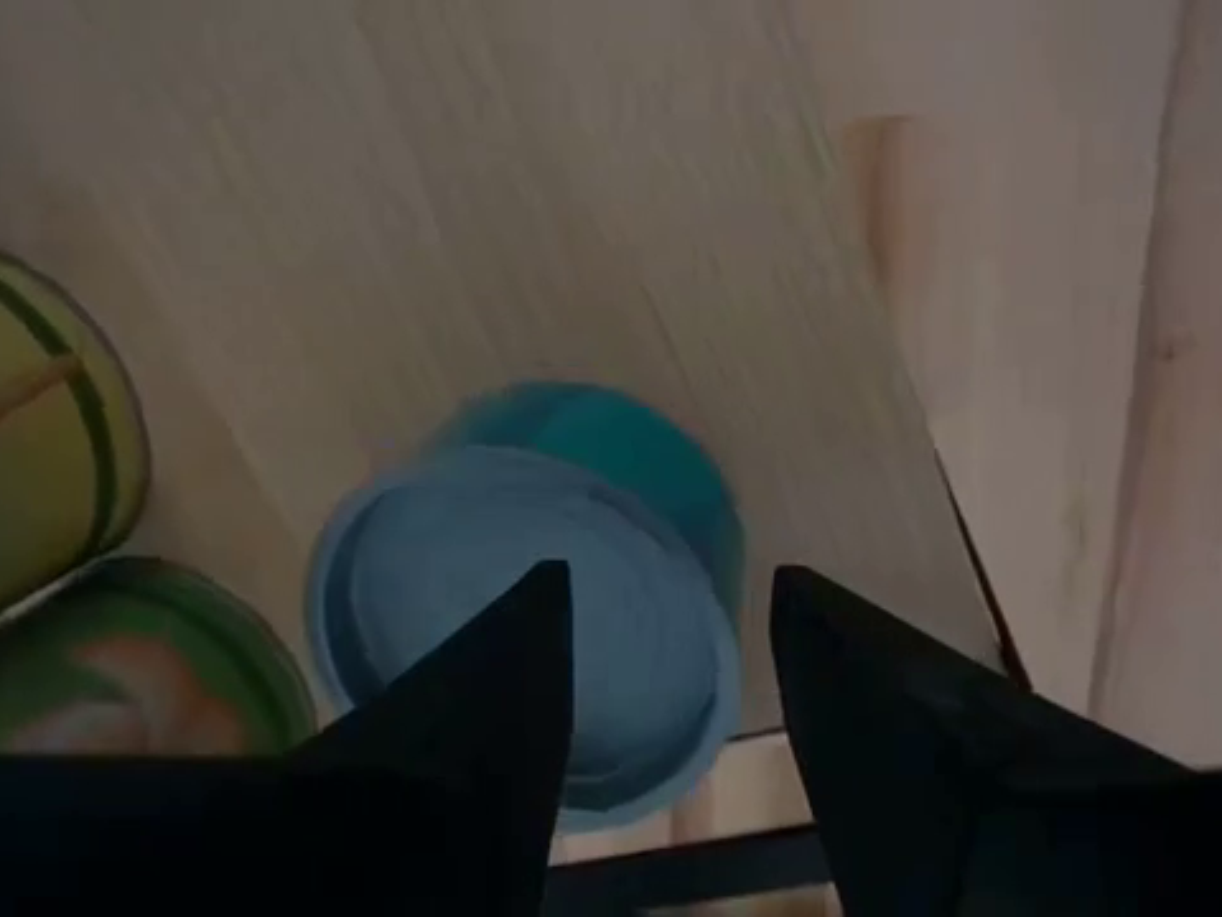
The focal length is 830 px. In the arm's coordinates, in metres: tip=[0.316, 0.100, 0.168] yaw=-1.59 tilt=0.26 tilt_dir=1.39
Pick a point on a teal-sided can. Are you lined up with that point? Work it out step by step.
Teal-sided can: at (645, 612)
Going straight down, the gripper lands at: (696, 594)
Offset right in the picture: about -0.008 m
Offset up in the picture: about -0.006 m
Picture right, in the arm's axes = (cos(yaw), sin(yaw)) = (cos(-1.59), sin(-1.59)) = (-0.019, -1.000)
Picture up, in the arm's axes = (-sin(yaw), cos(yaw)) = (1.000, -0.019)
Move = offset right * picture right + offset up * picture up = -0.008 * (-0.019, -1.000) + (-0.006) * (1.000, -0.019) = (-0.006, 0.008) m
Target = tip + move = (0.316, 0.100) + (-0.006, 0.008) = (0.310, 0.108) m
Distance to move = sqrt((-0.006)^2 + 0.008^2) = 0.010 m
Lined up (within 0.02 m)? 0.010 < 0.02, so yes
